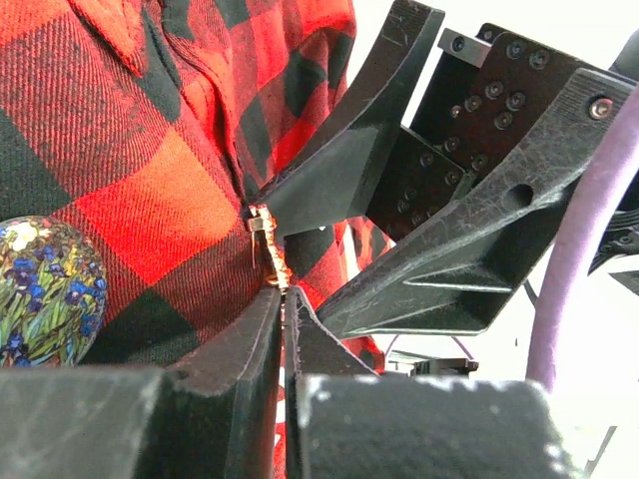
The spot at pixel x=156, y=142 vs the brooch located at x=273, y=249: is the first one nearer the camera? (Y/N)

Y

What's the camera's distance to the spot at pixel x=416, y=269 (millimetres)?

Looks like 148 mm.

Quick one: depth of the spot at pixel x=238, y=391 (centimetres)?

Close to 6.3 cm.

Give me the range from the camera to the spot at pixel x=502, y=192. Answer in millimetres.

142 mm or so.

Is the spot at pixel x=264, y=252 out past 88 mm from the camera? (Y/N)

Y

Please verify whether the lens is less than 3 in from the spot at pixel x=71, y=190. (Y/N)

N

